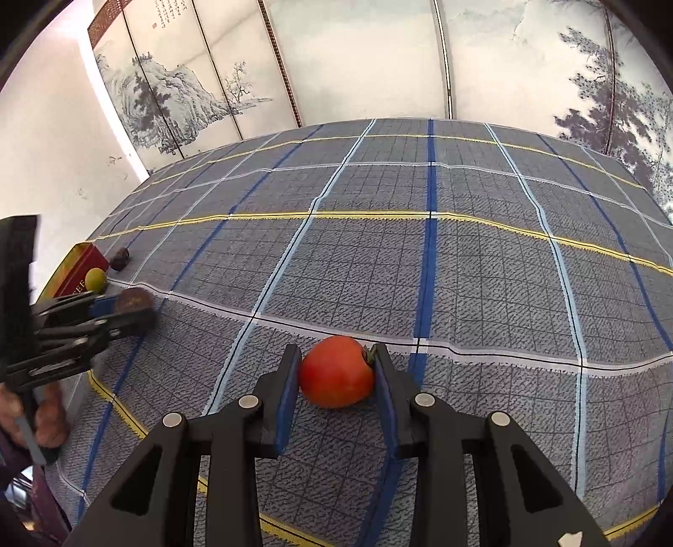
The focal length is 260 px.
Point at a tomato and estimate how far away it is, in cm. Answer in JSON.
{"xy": [336, 372], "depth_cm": 9.8}
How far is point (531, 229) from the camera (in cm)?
15.9
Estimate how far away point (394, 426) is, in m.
0.067
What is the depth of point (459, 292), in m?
0.141
